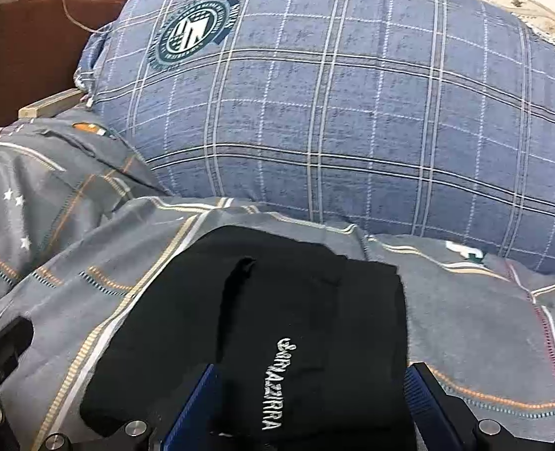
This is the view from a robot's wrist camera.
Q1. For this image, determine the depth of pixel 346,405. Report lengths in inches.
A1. About 5.1in

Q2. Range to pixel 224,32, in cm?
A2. About 42.3cm

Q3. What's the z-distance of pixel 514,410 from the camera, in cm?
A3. About 15.0cm

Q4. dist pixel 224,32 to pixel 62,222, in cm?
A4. About 36.5cm

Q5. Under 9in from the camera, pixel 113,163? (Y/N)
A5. N

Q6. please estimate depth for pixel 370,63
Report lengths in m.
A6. About 0.386m

